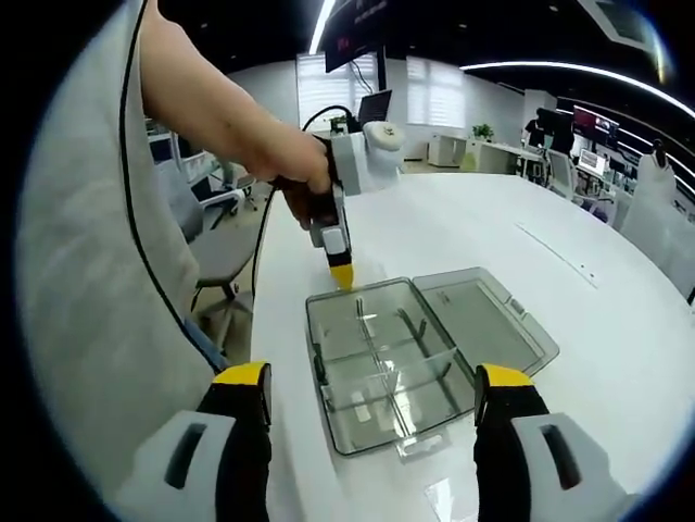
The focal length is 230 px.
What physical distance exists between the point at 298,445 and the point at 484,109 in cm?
570.0

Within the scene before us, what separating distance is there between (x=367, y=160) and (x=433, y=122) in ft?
15.63

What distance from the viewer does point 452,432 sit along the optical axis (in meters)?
0.15

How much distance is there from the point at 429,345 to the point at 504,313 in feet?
0.37

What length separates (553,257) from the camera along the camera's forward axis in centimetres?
36.0

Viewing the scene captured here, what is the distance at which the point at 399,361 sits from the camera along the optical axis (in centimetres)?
21.9

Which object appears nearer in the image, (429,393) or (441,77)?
(429,393)

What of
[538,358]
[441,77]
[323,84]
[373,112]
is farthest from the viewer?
[441,77]

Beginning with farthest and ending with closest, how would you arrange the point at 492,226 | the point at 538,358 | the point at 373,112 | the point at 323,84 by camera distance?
the point at 323,84 > the point at 373,112 > the point at 492,226 > the point at 538,358

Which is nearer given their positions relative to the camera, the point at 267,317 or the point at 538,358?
the point at 538,358

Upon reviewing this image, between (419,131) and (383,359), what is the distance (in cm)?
477.0

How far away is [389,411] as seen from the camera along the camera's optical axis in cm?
17.5

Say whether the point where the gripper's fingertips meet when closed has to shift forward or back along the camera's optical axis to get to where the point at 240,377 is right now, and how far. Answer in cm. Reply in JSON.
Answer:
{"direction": "back", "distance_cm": 4.4}

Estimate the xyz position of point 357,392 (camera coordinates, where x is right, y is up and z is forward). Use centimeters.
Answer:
(-0.6, -10.5, 16.7)

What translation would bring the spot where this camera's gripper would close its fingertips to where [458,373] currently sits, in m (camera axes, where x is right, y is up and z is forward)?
(0.070, -0.040, 0.045)

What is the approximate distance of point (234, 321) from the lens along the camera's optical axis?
1.17 meters

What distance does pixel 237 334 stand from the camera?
110.1 centimetres

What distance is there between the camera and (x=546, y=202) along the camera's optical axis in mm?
651

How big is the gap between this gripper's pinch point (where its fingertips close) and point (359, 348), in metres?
0.11

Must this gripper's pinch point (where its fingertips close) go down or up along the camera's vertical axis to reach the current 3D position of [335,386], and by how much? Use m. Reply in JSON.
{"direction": "down", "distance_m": 0.035}

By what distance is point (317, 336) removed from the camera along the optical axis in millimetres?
245

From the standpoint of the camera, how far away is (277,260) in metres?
0.38

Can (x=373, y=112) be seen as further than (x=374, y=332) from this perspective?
Yes

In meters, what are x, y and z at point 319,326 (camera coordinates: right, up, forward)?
(-0.053, -0.072, 0.254)

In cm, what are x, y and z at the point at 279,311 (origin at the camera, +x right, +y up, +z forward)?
(-11.3, -6.2, 28.2)

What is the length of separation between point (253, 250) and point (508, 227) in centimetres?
93.0

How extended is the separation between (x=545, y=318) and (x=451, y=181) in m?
0.67
